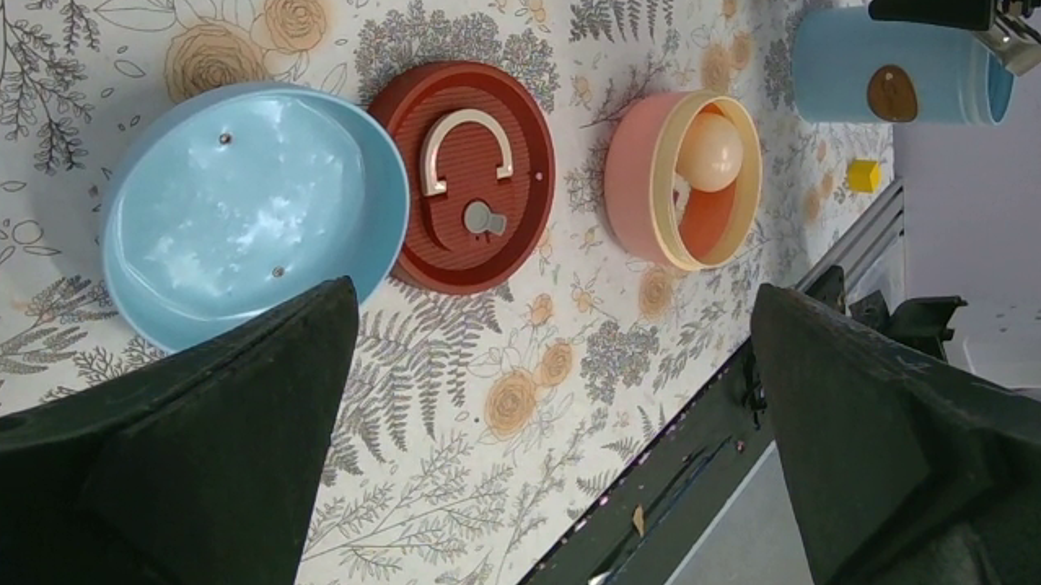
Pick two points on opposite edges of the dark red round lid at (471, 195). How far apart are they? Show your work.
Real span ≈ 11.4 cm
Edges: (450, 62), (486, 289)
Apparent span = sqrt((486 - 450)^2 + (289 - 62)^2) = 230 px
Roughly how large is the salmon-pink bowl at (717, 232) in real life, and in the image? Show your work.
Real span ≈ 11.0 cm
Edges: (683, 92), (683, 269)
Apparent span = 269 - 92 = 177 px
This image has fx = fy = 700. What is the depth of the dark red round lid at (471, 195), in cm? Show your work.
Distance from the camera = focal length * real span / apparent span = 700 * 11.4 / 230 = 34.7 cm
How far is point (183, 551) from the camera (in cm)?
8.3
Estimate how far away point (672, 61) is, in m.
0.490
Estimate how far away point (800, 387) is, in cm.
12.1
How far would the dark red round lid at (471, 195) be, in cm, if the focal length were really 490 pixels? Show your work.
Distance from the camera = focal length * real span / apparent span = 490 * 11.4 / 230 = 24.3 cm
